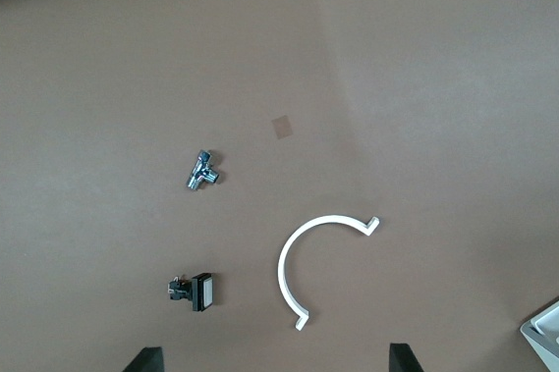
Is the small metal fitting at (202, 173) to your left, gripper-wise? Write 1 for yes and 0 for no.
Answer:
1
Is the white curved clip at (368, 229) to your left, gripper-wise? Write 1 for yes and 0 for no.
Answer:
0
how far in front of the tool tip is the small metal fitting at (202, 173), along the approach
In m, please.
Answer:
0.392
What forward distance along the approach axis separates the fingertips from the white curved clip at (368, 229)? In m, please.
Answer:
0.375
